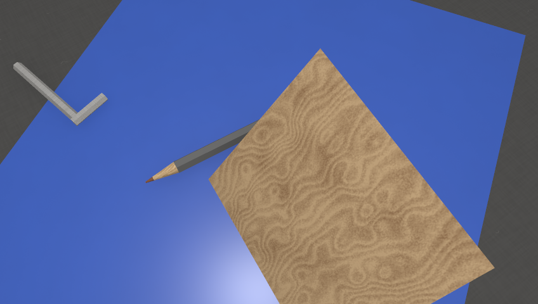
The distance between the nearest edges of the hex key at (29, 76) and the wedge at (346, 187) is 4.1 in.
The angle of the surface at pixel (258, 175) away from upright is 42°.
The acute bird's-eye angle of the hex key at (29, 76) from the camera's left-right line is 40°.
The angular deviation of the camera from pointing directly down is 25°.
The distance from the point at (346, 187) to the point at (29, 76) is 10.5 in.
